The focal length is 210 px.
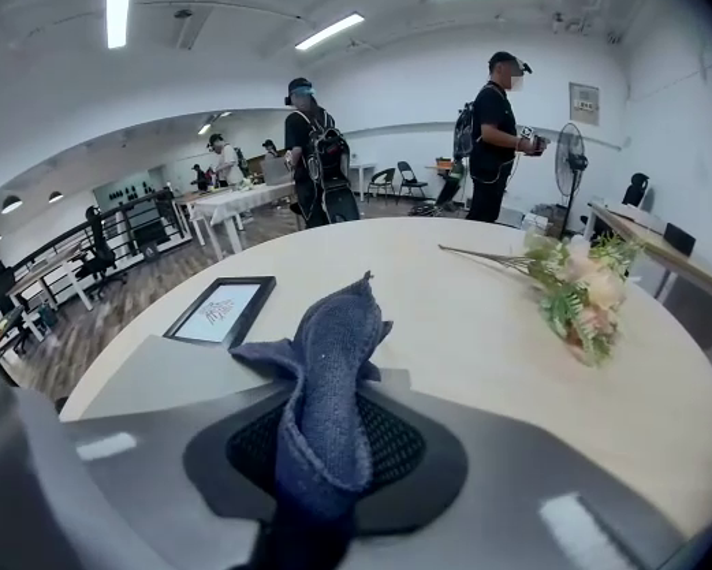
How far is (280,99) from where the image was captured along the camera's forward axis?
3208 mm

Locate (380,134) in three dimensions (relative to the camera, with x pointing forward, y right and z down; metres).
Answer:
(3.732, 0.598, -3.141)

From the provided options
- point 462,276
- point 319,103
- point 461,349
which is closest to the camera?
point 461,349

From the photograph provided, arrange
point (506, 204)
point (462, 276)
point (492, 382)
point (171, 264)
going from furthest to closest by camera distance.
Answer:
1. point (506, 204)
2. point (171, 264)
3. point (462, 276)
4. point (492, 382)

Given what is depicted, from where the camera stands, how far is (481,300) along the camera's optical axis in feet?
0.869

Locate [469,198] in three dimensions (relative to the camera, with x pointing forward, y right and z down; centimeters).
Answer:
(336.2, 208.1, -151.9)

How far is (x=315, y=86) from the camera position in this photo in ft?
11.697

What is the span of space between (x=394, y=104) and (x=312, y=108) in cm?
304.7

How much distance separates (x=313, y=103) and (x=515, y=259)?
5.645 ft

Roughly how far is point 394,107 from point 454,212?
91.21 inches

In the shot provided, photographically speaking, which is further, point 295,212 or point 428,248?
point 295,212

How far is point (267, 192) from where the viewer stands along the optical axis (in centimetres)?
142.7

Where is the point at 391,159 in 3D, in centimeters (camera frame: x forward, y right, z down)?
(393.6, 81.1, -264.6)

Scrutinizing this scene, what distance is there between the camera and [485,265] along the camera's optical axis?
33.8cm

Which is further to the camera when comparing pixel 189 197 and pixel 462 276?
pixel 189 197

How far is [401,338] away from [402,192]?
4.517m

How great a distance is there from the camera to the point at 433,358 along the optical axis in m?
0.197

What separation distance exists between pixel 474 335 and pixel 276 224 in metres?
3.635

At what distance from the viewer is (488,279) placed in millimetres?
304

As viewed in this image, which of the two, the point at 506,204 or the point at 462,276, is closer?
the point at 462,276

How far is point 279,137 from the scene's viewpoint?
496.1 centimetres

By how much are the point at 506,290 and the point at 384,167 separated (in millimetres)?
4640

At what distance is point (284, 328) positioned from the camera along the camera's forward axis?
238 millimetres
